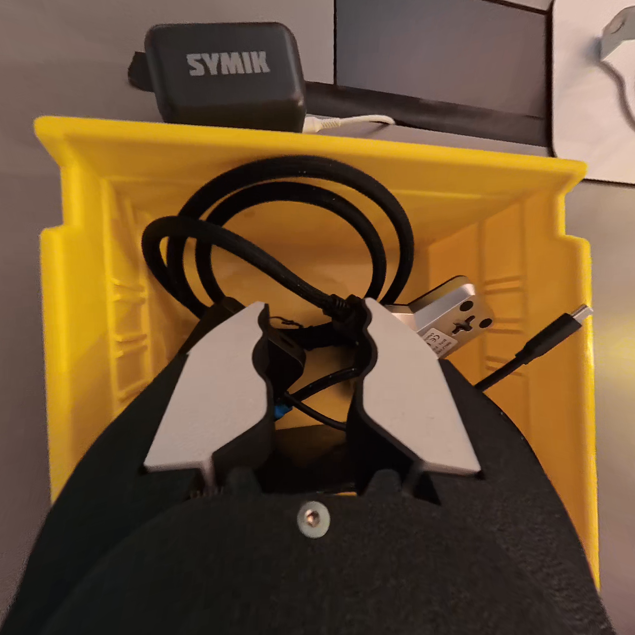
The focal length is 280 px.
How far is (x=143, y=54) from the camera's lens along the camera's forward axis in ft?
0.615

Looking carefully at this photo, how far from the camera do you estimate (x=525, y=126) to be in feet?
0.799

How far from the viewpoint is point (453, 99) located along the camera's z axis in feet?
0.759

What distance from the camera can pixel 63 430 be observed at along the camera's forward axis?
8.8cm

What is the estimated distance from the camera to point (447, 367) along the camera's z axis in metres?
0.090

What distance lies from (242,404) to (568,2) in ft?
1.361

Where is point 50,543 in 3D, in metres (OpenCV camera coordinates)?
(-0.047, 0.040, 0.048)

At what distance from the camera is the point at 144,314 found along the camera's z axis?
13.8cm

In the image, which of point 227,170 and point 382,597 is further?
point 227,170

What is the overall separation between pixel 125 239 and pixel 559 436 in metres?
0.224

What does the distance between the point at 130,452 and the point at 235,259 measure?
0.151 m

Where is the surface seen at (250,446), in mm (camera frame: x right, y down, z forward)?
(-17, 32, 68)

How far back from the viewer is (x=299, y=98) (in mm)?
149

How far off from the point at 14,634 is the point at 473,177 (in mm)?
180

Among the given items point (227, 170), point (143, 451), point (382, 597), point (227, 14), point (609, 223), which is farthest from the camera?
point (609, 223)

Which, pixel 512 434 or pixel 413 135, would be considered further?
pixel 413 135

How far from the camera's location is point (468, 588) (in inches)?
1.63
